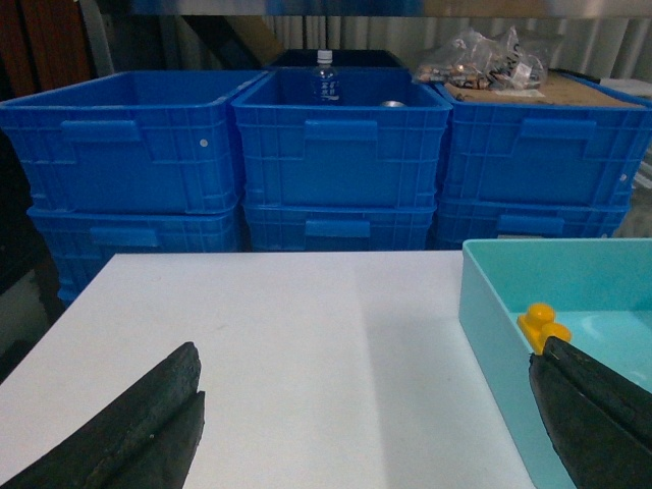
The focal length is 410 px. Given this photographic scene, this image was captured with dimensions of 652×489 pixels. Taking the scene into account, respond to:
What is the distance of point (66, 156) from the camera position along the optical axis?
0.571 m

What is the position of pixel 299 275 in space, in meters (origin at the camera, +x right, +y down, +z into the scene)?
(-0.052, 0.028, 0.577)

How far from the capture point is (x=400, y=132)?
58.9cm

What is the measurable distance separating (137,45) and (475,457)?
115.9 centimetres

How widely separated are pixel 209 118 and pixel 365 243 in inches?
11.87

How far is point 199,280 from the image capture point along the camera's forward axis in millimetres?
566

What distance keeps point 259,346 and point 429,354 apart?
0.611 feet

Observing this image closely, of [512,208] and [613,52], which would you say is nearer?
[512,208]

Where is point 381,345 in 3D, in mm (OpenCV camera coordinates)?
(50, 100, 457)

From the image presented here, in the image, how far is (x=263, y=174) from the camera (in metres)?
0.626

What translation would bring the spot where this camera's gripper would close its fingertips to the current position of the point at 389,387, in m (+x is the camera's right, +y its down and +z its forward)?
(0.044, 0.107, 0.305)

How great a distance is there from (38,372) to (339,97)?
733mm

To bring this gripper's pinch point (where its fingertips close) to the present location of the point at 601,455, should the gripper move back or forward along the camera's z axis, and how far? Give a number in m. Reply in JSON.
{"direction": "back", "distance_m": 0.022}

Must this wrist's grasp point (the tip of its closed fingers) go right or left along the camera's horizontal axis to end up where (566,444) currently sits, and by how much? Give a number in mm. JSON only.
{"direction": "right", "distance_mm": 42}

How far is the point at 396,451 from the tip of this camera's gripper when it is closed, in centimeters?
28.6

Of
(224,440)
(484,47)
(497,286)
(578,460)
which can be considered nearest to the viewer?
(578,460)

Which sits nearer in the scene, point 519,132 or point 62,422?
point 62,422

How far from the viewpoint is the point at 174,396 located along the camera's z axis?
0.292 feet

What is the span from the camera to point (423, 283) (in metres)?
0.560

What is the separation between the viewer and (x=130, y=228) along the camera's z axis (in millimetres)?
615

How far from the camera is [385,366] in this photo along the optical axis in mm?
430

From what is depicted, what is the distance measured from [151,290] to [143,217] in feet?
0.422

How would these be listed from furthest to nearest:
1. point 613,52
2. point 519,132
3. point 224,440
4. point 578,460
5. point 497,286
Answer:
point 613,52 > point 519,132 > point 497,286 > point 224,440 > point 578,460

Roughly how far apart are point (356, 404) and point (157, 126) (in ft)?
1.426

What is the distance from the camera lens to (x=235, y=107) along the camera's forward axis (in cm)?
57.3

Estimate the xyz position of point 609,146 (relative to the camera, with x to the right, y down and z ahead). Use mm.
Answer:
(415, -167, 624)

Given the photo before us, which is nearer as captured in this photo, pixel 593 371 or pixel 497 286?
pixel 593 371
